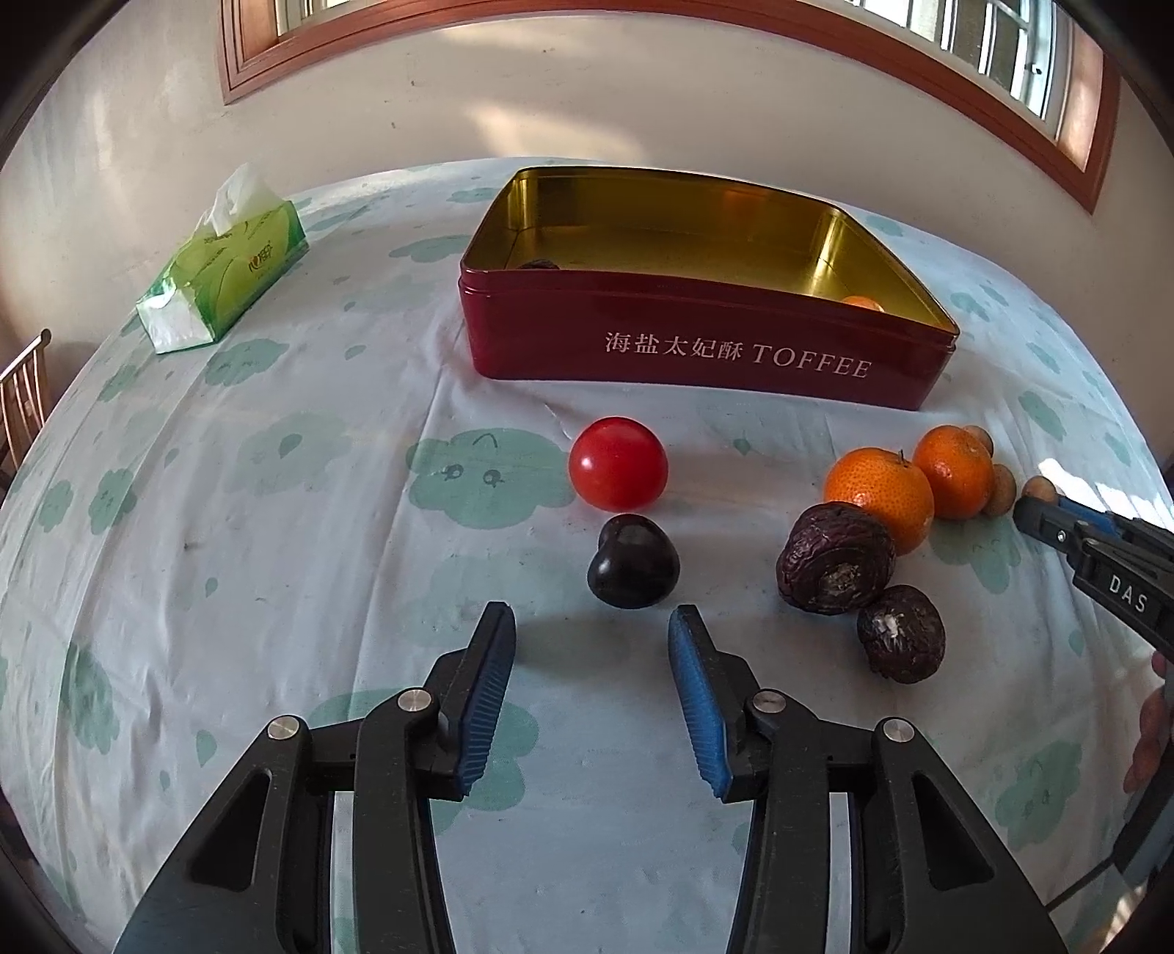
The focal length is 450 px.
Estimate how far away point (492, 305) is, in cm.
15.9
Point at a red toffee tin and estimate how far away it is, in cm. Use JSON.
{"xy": [704, 344], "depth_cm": 17.0}
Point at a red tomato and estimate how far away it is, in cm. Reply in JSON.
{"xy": [618, 464], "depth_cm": 13.4}
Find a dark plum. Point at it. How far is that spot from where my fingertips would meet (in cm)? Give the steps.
Where the fingertips would meet: pixel (588, 614), depth ≈ 13.1 cm
Dark plum: pixel (632, 561), depth ≈ 12.0 cm
Forward = object depth − fingertip depth = 12.0 − 13.1 = -1.1 cm
Right of the fingertips ≈ 1.2 cm
Down from the fingertips ≈ -1.7 cm
Straight-line distance = √(forward² + right² + down²) = √((-1.1)² + 1.2² + (-1.7)²) = 2.4 cm
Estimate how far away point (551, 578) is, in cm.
13.7
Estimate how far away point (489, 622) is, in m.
0.108
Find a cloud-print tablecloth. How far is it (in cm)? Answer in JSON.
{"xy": [219, 514], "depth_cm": 14.5}
